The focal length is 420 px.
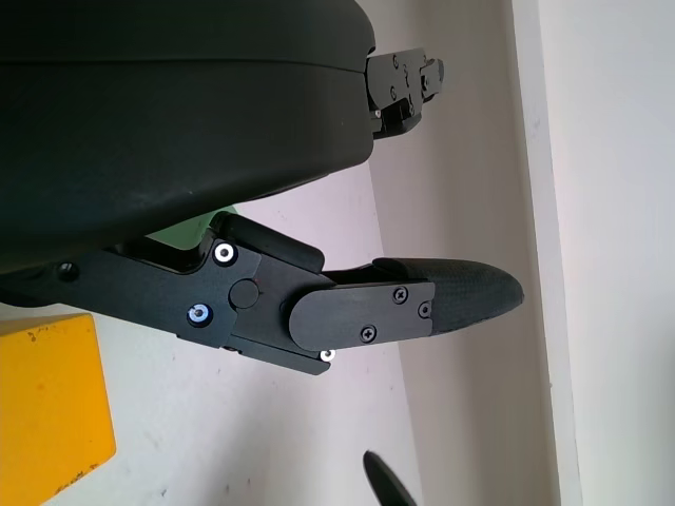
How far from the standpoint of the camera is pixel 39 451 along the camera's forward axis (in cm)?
9.3

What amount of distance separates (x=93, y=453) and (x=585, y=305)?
0.480 meters

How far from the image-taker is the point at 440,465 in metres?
0.578

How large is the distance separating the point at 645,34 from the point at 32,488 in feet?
1.717

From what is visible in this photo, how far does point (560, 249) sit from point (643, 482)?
0.942ft

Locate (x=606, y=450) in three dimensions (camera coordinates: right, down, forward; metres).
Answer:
(0.311, 0.232, 0.471)

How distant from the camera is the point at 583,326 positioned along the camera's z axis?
454 mm

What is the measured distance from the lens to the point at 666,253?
410 millimetres

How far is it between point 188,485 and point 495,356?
39.8 cm

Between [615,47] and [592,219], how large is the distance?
166mm

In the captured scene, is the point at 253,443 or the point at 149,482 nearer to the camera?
the point at 149,482

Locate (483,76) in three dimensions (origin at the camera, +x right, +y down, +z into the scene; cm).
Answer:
(15.8, -18.6, 44.2)

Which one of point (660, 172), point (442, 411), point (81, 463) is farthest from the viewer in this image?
point (442, 411)

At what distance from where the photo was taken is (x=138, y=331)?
197mm

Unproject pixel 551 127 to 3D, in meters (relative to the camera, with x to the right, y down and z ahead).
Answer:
(0.222, -0.127, 0.426)

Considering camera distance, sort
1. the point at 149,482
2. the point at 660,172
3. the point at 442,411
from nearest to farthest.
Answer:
the point at 149,482 → the point at 660,172 → the point at 442,411

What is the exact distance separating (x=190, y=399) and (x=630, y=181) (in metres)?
0.442

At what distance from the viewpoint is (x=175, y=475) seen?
0.682 ft

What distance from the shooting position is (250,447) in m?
0.272

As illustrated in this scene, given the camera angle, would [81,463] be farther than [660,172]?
No

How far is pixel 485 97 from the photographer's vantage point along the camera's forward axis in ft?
1.462

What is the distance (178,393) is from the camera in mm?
217

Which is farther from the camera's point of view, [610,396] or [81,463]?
[610,396]
